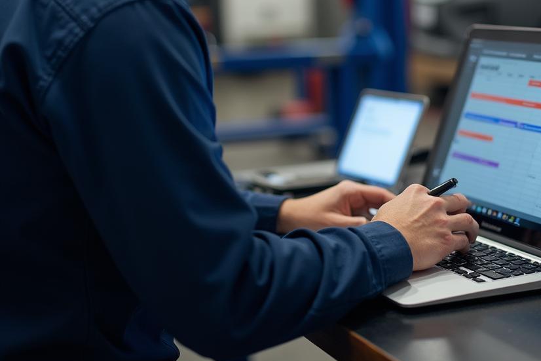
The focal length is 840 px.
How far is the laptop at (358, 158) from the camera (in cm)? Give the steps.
Edges: (241, 175), (404, 169)
True span ~ 31.7 cm
Span in pixels = sqrt((404 - 241)**2 + (175 - 169)**2) = 163 px
Depth = focal length * true span / span in pixels = 840 * 31.7 / 163 = 163.4 cm
